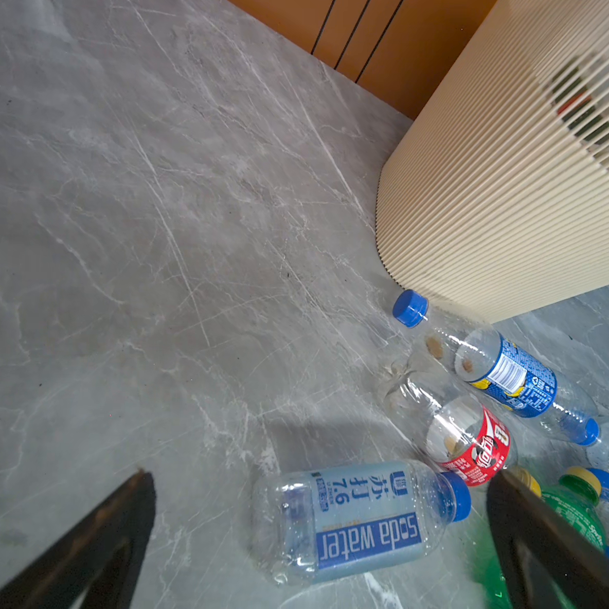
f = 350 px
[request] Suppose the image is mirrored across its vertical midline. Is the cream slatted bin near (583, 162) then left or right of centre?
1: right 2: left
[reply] 2
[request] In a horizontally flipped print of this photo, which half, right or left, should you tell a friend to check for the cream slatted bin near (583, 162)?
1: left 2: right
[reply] 1
